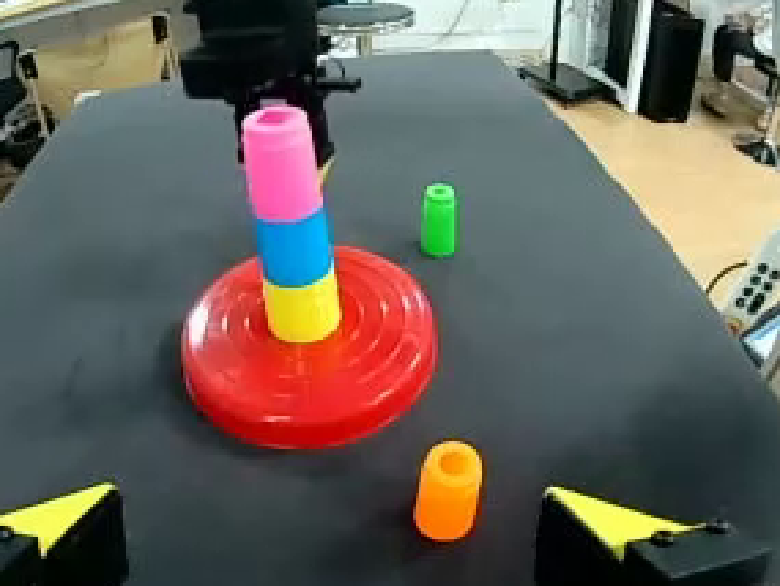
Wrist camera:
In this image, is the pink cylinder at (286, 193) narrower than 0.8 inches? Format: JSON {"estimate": false}
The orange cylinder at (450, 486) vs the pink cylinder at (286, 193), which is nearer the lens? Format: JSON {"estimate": "orange cylinder"}
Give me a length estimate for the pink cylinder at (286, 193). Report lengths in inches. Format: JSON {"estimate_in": 2.4}
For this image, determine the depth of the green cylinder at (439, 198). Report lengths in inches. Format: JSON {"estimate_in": 17.4}
